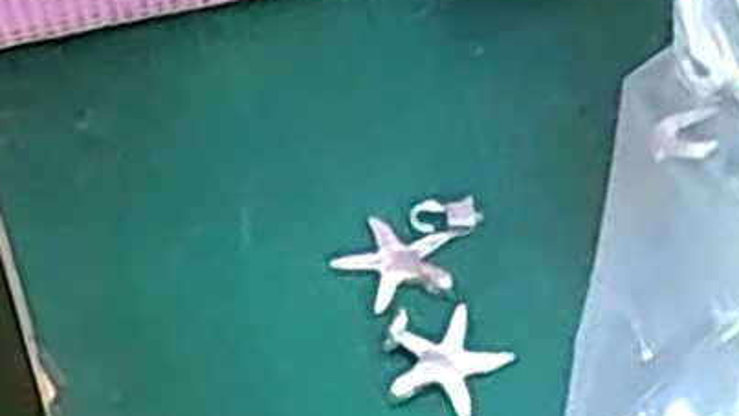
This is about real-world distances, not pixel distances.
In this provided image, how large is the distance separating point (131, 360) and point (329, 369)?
46 millimetres

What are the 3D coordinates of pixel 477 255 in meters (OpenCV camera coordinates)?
(0.027, 0.012, 0.360)

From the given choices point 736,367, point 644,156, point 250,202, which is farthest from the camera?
point 250,202

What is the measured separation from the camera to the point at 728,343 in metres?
0.29

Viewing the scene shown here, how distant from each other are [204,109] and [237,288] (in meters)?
0.06

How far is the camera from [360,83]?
400mm

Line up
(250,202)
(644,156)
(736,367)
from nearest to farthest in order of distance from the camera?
(736,367)
(644,156)
(250,202)

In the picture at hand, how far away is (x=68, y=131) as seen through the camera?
389 millimetres

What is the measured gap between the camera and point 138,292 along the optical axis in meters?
0.35

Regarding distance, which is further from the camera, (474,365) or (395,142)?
(395,142)

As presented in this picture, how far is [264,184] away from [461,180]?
0.167 ft

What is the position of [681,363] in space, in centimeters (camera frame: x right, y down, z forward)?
(6.2, 3.1, 28.4)

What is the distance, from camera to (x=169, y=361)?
13.51 inches

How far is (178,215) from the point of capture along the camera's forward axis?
1.216 feet

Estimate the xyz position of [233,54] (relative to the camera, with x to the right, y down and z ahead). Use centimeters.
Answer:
(-3.8, -4.3, 40.8)

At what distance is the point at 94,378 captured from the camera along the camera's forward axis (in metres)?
0.34

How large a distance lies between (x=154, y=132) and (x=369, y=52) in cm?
6.4

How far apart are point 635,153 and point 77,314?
0.14 metres

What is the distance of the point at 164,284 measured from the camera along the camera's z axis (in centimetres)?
35.5

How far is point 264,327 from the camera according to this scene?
348 mm

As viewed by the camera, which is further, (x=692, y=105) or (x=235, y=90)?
(x=235, y=90)

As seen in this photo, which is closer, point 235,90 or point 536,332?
point 536,332
